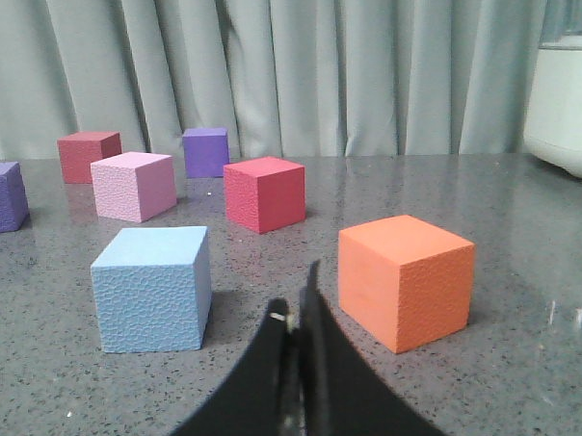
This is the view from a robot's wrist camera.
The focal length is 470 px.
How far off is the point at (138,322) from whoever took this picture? Around 28.9 centimetres.
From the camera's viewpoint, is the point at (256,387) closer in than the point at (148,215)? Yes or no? Yes.
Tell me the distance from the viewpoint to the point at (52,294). Around 36.3 centimetres.
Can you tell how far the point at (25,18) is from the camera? Around 71.2 centimetres.
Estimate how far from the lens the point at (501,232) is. Around 46.4 centimetres.
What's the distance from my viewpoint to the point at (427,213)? Around 52.0 centimetres.
